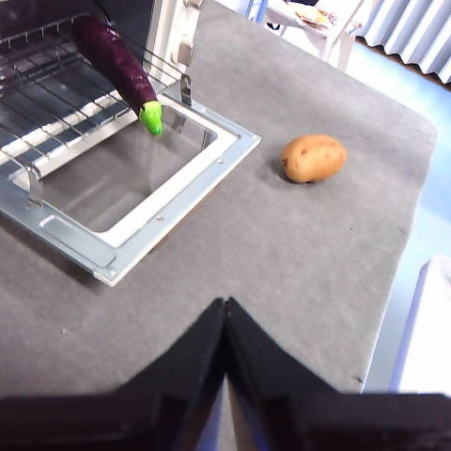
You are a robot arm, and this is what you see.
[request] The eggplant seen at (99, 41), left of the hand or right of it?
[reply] Left
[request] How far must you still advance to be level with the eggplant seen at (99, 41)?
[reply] 15.3 in
